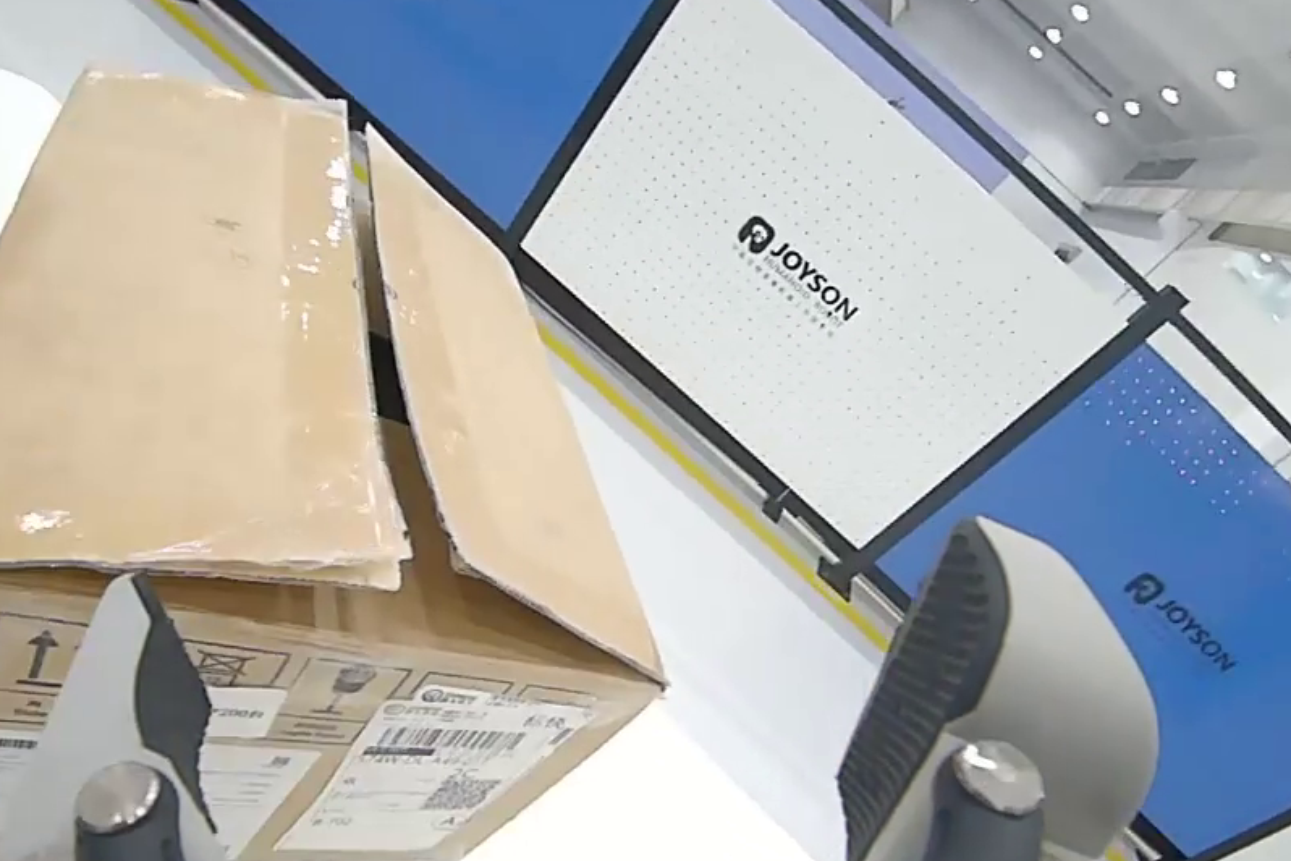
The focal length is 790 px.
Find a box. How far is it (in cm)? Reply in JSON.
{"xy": [222, 387], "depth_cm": 22.5}
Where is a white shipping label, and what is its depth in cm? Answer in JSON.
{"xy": [424, 772], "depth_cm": 28.9}
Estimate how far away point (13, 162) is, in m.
0.515
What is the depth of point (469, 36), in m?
2.266
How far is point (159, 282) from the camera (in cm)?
24.3
